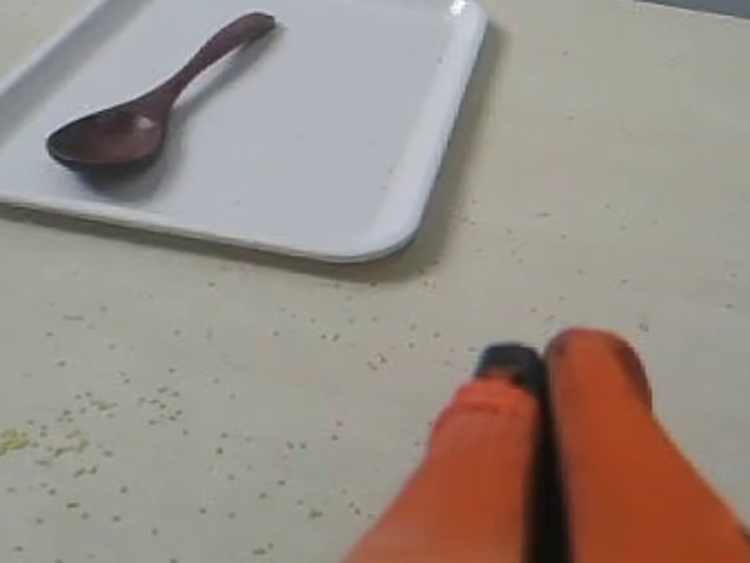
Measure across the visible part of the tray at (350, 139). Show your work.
Physical size ~ 19.5 cm
Opposite edges: (26, 61), (451, 137)
Size in pixels = sqrt((451 - 26)**2 + (137 - 61)**2) = 432 px
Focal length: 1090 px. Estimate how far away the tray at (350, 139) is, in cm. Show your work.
Distance from the camera = focal length * physical size / size in pixels = 1090 * 19.5 / 432 = 49.2 cm
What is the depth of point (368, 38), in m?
0.59
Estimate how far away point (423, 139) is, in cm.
50.5
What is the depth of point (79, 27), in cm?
53.5
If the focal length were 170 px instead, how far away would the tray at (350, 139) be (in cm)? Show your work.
Distance from the camera = focal length * physical size / size in pixels = 170 * 19.5 / 432 = 7.7 cm
